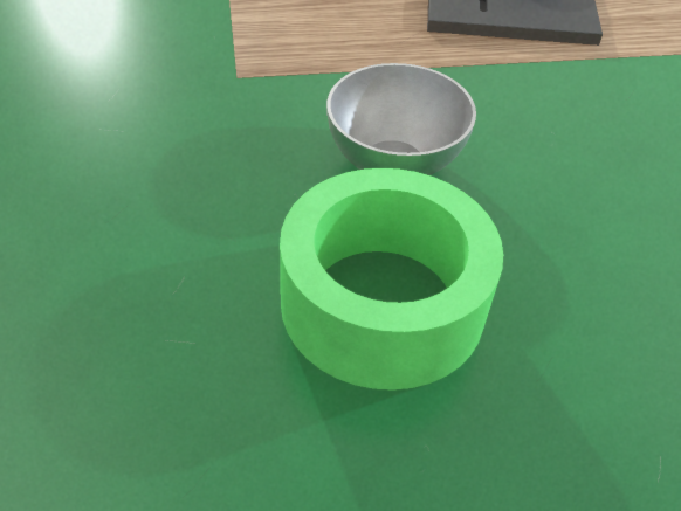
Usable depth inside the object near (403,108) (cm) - 4 centimetres
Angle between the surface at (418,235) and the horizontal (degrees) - 90°
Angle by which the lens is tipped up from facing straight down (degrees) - 42°
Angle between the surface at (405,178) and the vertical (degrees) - 90°
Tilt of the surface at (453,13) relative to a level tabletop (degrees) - 0°
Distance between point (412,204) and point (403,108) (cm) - 12 centimetres
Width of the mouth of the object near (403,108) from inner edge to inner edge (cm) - 8 centimetres
